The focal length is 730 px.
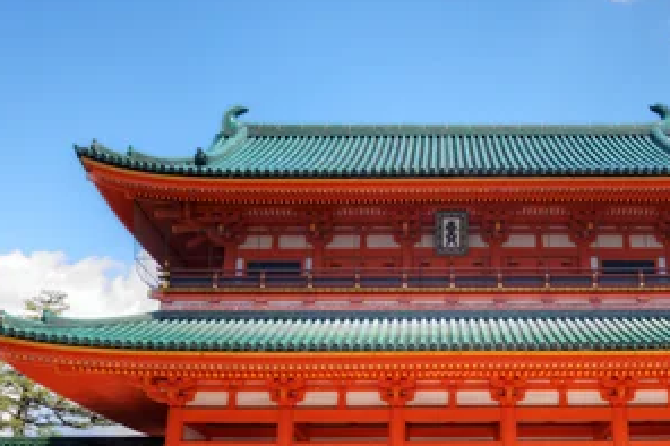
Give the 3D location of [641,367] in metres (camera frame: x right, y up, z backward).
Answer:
(7.04, -3.33, -15.73)

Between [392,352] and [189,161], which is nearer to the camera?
[392,352]

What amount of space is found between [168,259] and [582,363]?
12.6m

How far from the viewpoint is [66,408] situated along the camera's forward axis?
36786 millimetres

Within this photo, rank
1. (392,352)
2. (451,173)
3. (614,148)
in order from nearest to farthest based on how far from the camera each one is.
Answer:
(392,352), (451,173), (614,148)

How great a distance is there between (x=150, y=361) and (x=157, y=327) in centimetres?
206

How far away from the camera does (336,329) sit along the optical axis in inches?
719

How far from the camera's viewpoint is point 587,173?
60.9 ft

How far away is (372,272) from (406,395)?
12.9ft

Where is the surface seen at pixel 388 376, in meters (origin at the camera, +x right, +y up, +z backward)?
(1.29, -3.70, -17.32)

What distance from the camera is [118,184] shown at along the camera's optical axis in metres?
20.2

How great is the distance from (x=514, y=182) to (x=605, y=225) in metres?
3.36

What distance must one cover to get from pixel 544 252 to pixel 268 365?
337 inches

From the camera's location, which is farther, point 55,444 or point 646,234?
point 55,444

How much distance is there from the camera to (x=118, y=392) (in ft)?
65.9

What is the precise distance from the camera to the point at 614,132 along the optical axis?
83.2 ft

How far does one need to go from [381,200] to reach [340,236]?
1.98 meters

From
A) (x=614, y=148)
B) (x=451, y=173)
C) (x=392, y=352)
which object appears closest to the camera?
(x=392, y=352)

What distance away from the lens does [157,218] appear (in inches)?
860

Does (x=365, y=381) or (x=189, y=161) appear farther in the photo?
(x=189, y=161)

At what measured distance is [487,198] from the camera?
19.5 metres

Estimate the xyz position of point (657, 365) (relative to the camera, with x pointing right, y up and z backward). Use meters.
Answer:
(7.38, -3.26, -15.63)

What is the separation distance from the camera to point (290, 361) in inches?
654
